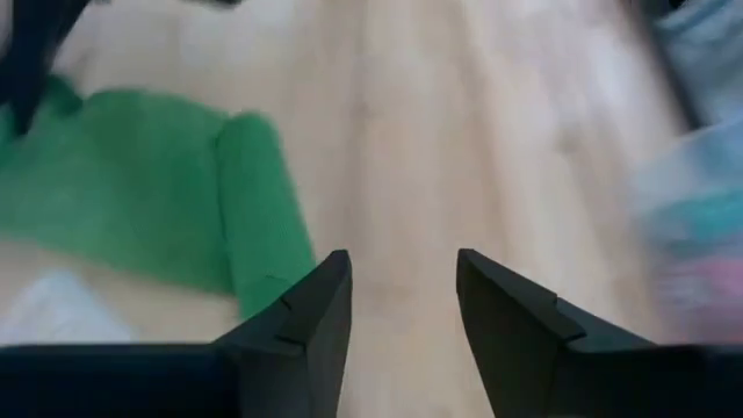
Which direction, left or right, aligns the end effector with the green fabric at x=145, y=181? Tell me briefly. For the green fabric at x=145, y=181, it's left.
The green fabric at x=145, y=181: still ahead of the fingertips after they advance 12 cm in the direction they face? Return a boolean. false
